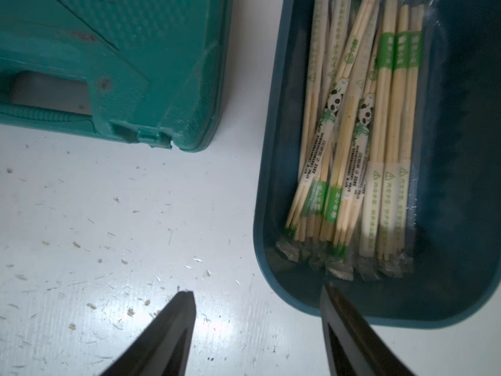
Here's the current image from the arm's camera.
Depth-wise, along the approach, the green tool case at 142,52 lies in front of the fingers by 8.5 centimeters.
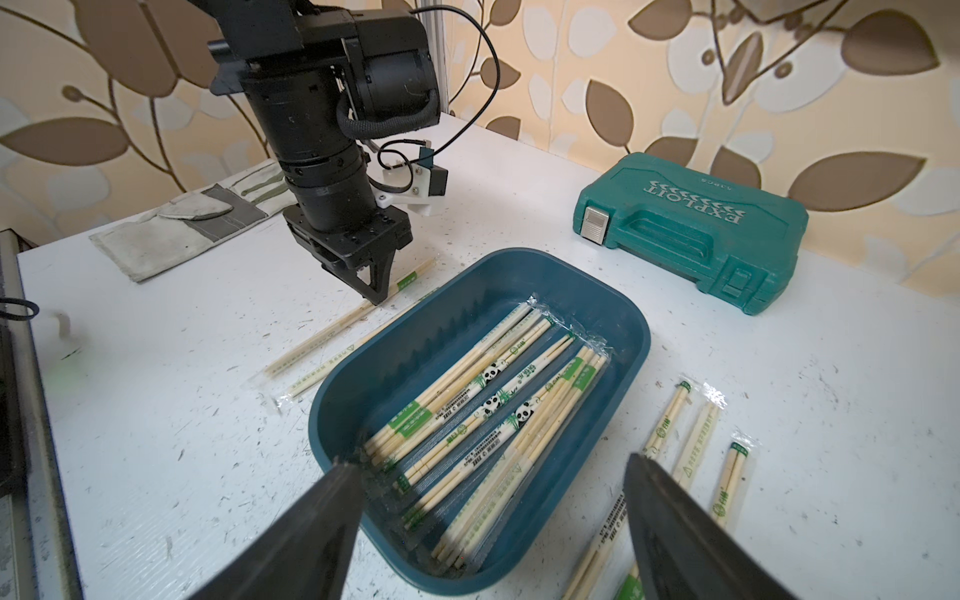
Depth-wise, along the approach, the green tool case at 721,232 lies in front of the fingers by 32.1 centimeters.
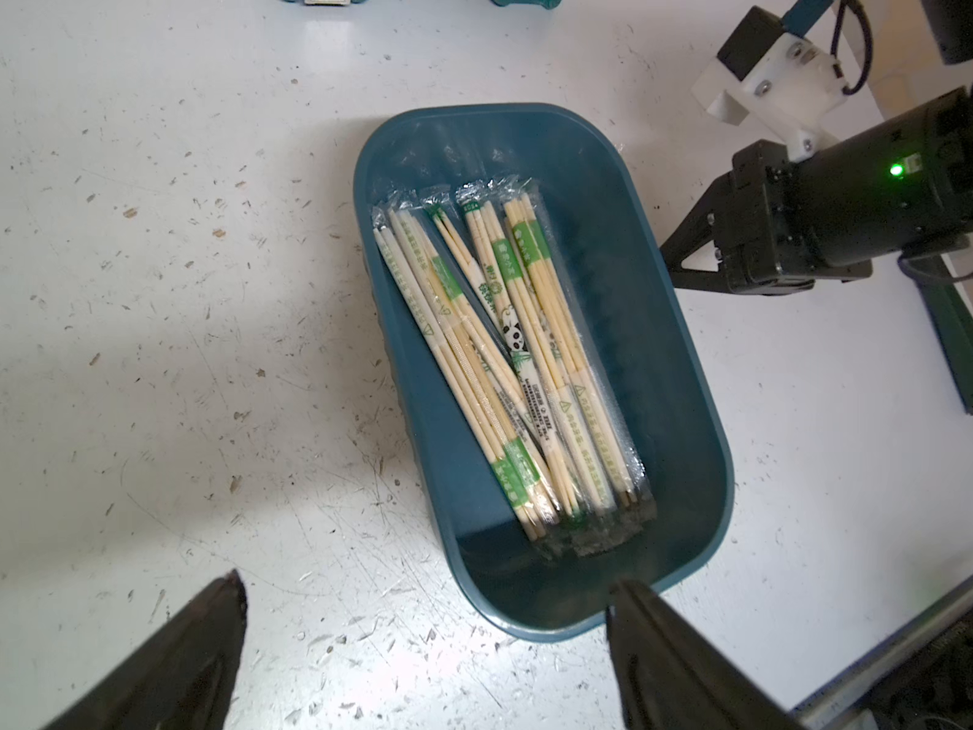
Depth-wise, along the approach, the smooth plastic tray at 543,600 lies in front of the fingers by 6.8 centimeters.
